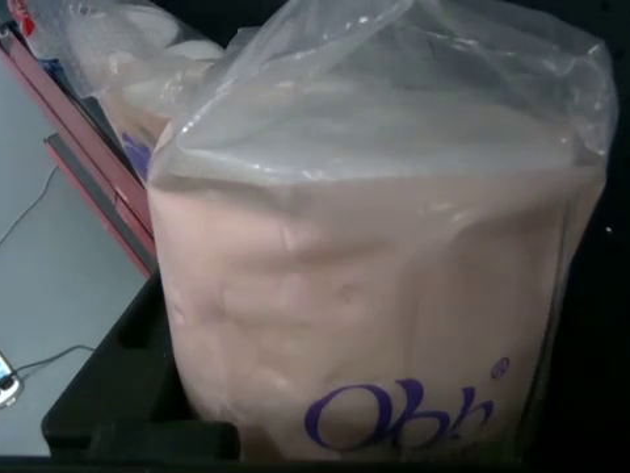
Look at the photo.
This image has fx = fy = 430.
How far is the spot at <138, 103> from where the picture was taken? 0.266 m.
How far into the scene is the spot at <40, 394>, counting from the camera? 1.227 m.
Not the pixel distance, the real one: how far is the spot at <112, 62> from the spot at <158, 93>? 0.055 m.
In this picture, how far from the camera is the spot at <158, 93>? 0.259 m.
